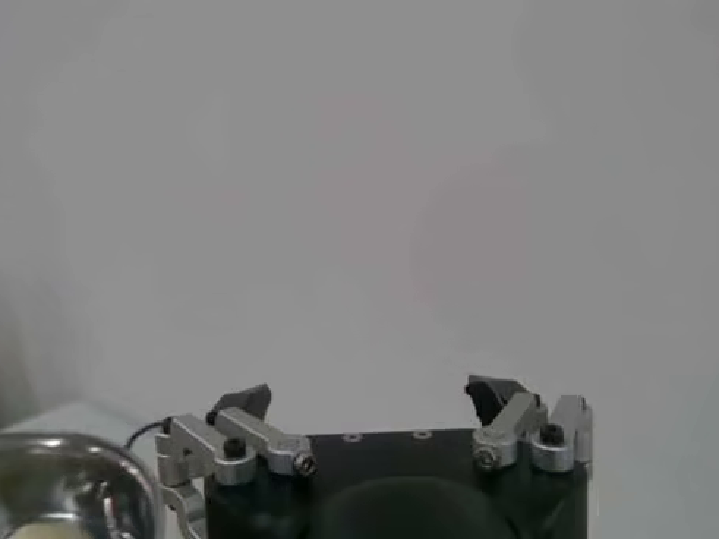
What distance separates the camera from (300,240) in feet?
1.67

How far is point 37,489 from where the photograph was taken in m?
0.36

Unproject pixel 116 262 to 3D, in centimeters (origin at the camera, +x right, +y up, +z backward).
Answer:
(-35.3, 0.9, -68.8)

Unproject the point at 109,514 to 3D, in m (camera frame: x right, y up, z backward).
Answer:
(-0.190, -0.186, -0.354)

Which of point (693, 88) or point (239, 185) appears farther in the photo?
point (239, 185)

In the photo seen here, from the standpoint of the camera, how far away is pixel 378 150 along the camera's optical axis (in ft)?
1.46

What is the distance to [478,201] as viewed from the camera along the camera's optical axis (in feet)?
1.33

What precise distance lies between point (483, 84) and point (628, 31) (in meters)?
0.10

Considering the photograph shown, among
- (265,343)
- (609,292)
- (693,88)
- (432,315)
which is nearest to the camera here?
(693,88)

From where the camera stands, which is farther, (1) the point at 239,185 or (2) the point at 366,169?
(1) the point at 239,185

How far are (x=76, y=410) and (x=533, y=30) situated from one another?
2.786ft

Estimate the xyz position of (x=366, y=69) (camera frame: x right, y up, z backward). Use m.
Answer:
(0.006, 0.180, -0.439)

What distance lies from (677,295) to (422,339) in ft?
0.68

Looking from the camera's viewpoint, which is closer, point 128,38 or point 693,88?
point 693,88

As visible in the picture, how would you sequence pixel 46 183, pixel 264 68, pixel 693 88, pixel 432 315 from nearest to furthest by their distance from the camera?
pixel 693 88, pixel 432 315, pixel 264 68, pixel 46 183

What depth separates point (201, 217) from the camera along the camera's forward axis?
22.84 inches

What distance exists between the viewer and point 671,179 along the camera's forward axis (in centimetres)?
33.5

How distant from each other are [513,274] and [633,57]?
174mm

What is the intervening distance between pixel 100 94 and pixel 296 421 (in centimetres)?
50.7

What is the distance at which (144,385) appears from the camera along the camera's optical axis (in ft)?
2.30

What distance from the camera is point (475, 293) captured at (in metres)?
0.42

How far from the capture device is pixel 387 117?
435 mm

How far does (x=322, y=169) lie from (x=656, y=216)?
28.7 cm
